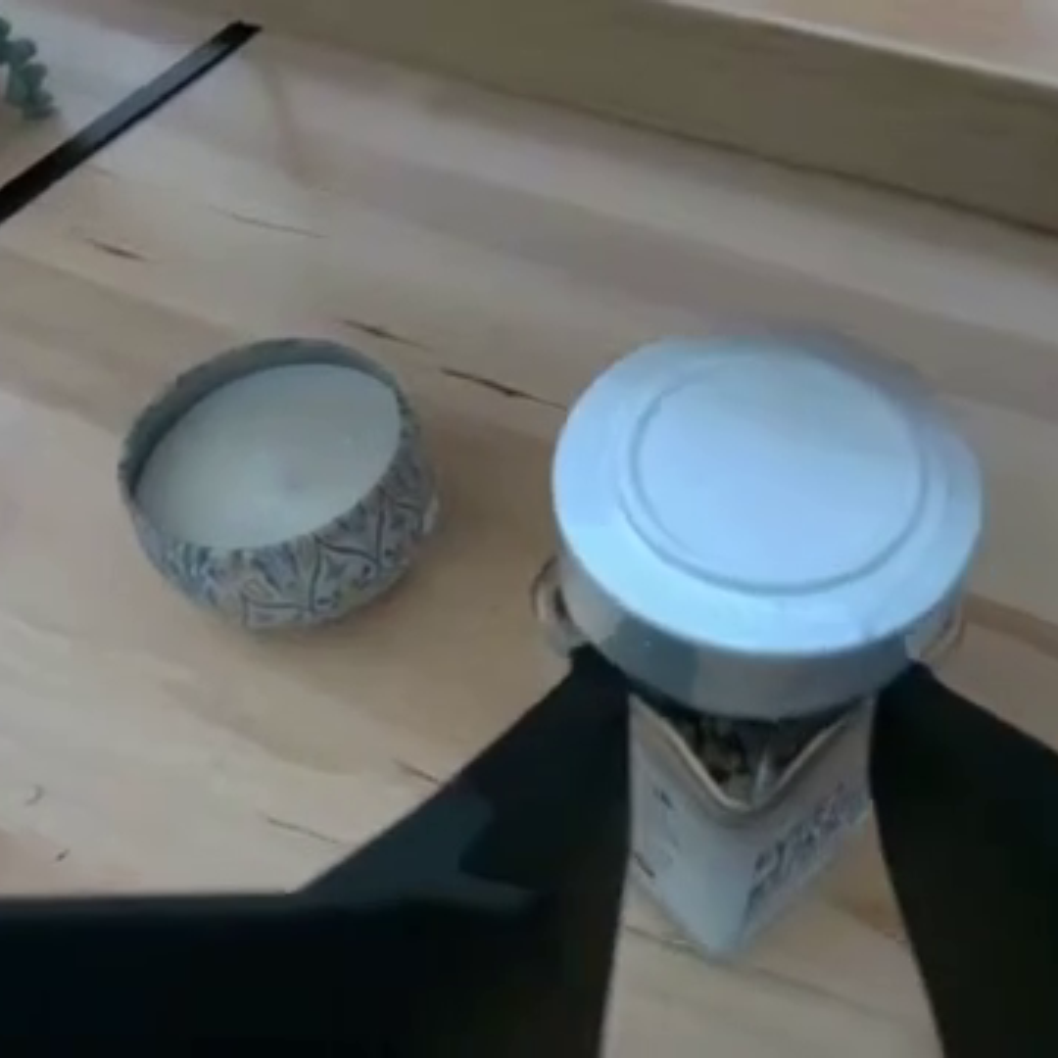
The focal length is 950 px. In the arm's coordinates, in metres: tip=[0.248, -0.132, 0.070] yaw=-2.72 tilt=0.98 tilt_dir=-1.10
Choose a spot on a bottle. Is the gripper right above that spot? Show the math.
Bottle: pixel (756, 592)
Going straight down, the gripper lands at: (757, 696)
Offset right in the picture: about -0.001 m
Offset up in the picture: about -0.002 m
Picture right, in the arm's axes = (cos(yaw), sin(yaw)) = (cos(-2.72), sin(-2.72)) = (-0.912, -0.409)
Picture up, in the arm's axes = (-sin(yaw), cos(yaw)) = (0.409, -0.912)
Move = offset right * picture right + offset up * picture up = -0.001 * (-0.912, -0.409) + (-0.002) * (0.409, -0.912) = (0.000, 0.002) m
Target = tip + move = (0.248, -0.132) + (0.000, 0.002) = (0.248, -0.130) m
Distance to move = sqrt(0.000^2 + 0.002^2) = 0.002 m
Lined up (within 0.02 m)? 0.002 < 0.02, so yes
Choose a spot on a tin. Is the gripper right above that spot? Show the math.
Tin: pixel (274, 477)
Going straight down, the gripper lands at: (757, 696)
Offset right in the picture: about -0.094 m
Offset up in the picture: about 0.073 m
Picture right, in the arm's axes = (cos(yaw), sin(yaw)) = (cos(-2.72), sin(-2.72)) = (-0.912, -0.409)
Picture up, in the arm's axes = (-sin(yaw), cos(yaw)) = (0.409, -0.912)
Move = offset right * picture right + offset up * picture up = -0.094 * (-0.912, -0.409) + 0.073 * (0.409, -0.912) = (0.116, -0.028) m
Target = tip + move = (0.248, -0.132) + (0.116, -0.028) = (0.364, -0.160) m
Distance to move = sqrt(0.116^2 + (-0.028)^2) = 0.119 m
Lined up (within 0.02 m)? 0.119 >= 0.02, so no
